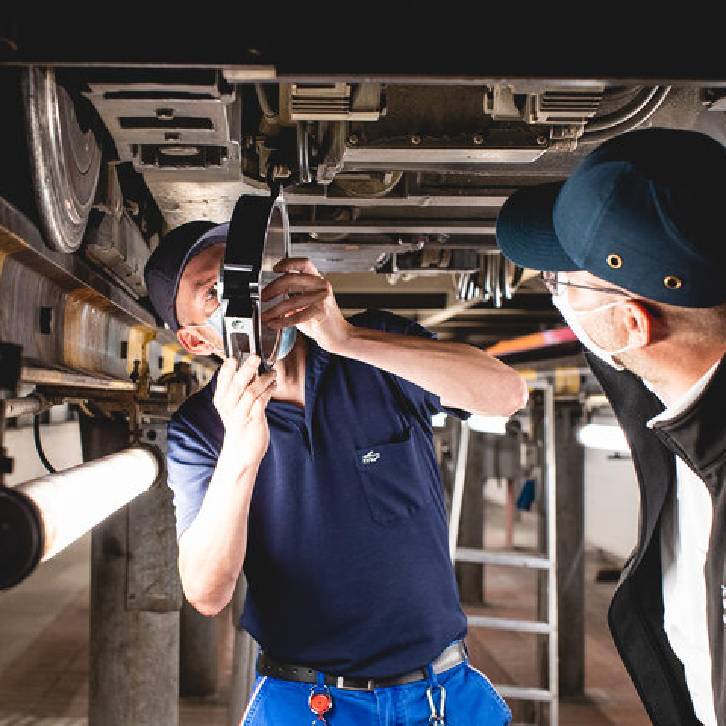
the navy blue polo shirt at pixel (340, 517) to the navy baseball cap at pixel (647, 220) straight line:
20.6 in
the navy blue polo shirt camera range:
45.2 in
